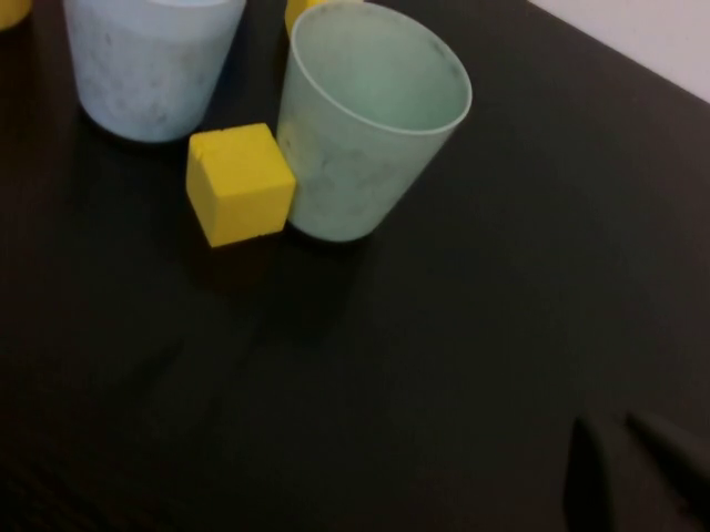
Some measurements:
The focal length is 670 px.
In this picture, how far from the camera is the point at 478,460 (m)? 0.295
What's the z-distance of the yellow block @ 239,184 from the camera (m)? 0.291
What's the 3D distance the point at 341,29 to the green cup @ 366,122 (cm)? 6.8
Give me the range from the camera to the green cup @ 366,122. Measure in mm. 260
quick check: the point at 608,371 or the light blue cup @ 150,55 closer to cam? light blue cup @ 150,55
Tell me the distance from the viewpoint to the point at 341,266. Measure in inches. 13.0
